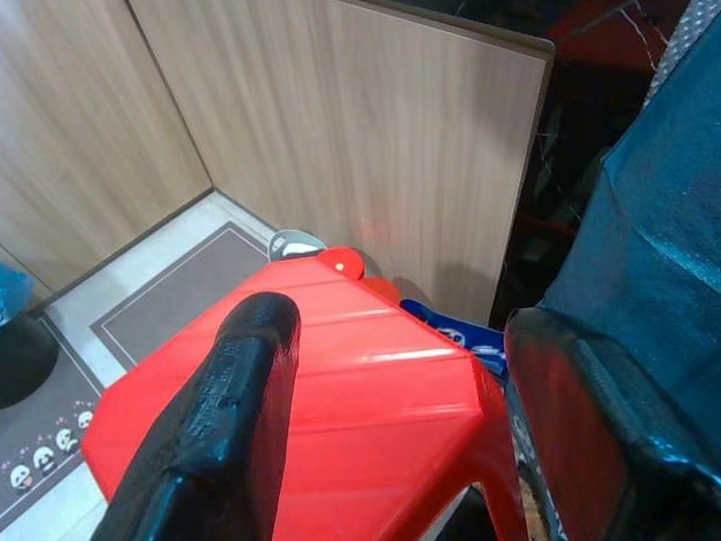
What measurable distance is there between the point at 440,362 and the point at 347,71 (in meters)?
0.44

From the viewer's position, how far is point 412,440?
0.32 metres

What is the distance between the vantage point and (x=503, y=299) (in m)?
0.68

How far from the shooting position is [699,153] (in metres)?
0.27

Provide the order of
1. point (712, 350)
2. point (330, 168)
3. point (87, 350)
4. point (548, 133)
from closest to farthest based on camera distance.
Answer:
point (712, 350)
point (548, 133)
point (330, 168)
point (87, 350)

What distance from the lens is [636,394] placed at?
0.206 feet

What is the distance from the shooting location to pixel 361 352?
0.36m

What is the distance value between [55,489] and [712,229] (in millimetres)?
1104

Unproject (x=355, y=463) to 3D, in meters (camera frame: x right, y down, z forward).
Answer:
(-0.003, 0.134, 0.317)

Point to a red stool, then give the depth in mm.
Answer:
(340,363), 362 mm

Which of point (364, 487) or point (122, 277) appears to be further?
point (122, 277)

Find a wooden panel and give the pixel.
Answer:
[373, 146]

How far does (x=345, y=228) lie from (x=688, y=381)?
668mm

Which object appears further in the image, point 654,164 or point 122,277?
point 122,277

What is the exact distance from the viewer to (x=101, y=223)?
115.8 centimetres

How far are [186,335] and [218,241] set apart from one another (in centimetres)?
81.4

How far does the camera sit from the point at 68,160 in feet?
3.35

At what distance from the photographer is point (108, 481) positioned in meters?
0.37

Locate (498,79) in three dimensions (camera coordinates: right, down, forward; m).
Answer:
(0.140, -0.192, 0.456)
